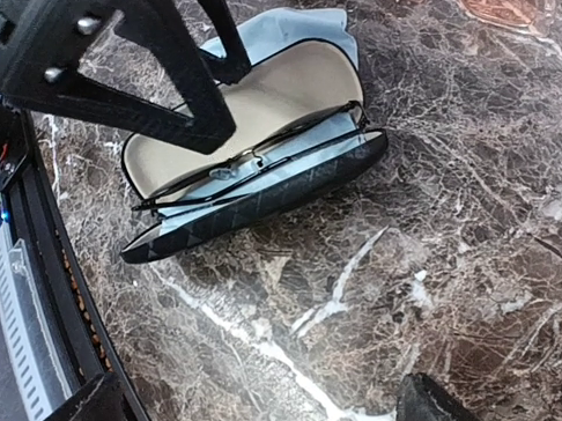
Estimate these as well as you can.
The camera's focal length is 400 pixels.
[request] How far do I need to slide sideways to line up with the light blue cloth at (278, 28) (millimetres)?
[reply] 13 mm right
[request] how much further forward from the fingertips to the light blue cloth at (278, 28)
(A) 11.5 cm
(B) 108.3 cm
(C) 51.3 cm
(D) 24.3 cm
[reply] D
